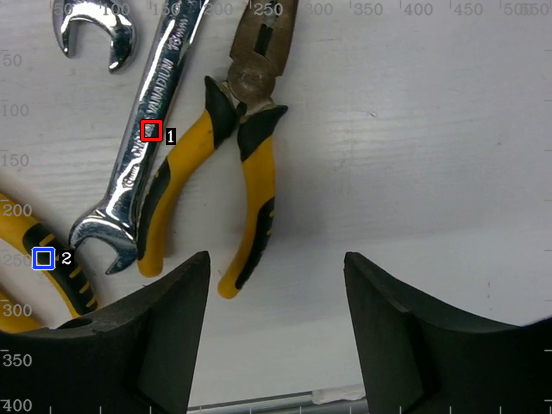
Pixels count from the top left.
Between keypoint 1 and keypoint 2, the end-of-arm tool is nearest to keypoint 1.
